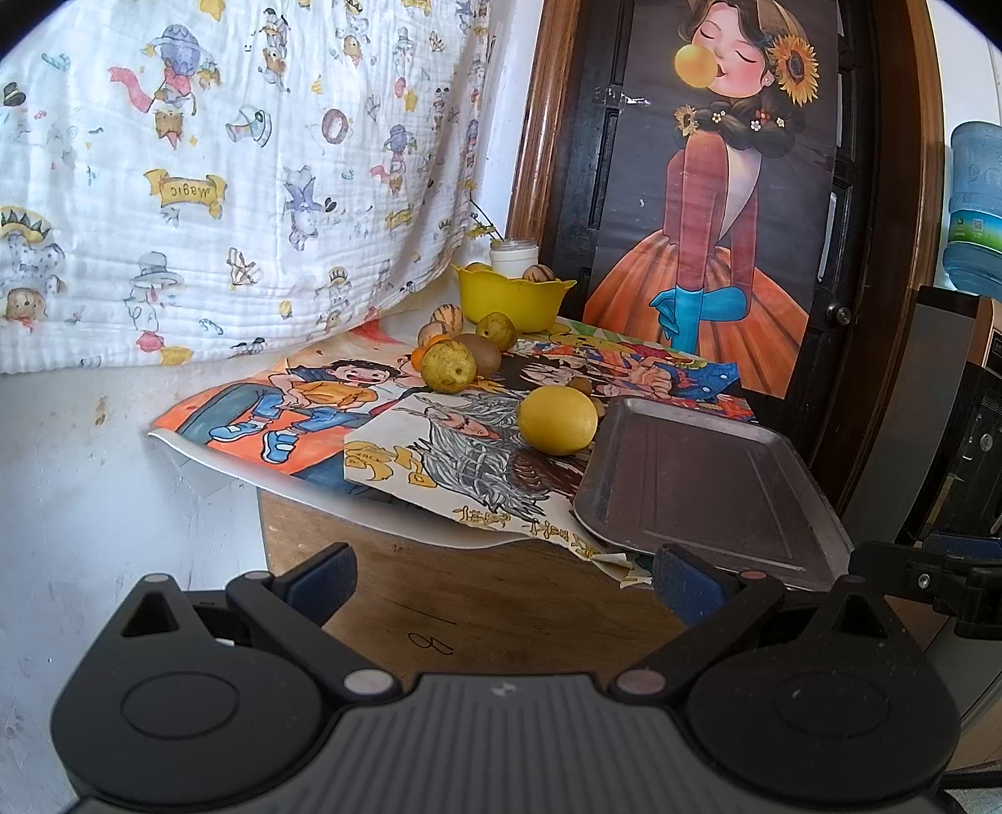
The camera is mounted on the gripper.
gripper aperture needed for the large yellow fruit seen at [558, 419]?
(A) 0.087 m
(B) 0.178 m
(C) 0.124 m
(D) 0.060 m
(D)
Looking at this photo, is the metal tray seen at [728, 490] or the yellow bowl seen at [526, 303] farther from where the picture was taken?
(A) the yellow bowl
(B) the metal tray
(A)
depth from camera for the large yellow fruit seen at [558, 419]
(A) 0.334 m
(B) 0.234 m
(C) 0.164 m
(A)
